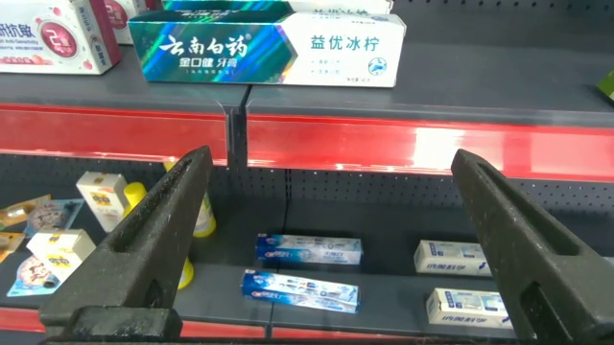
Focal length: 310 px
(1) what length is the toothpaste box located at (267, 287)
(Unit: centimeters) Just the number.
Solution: 19.9
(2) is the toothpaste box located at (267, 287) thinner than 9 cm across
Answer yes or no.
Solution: yes
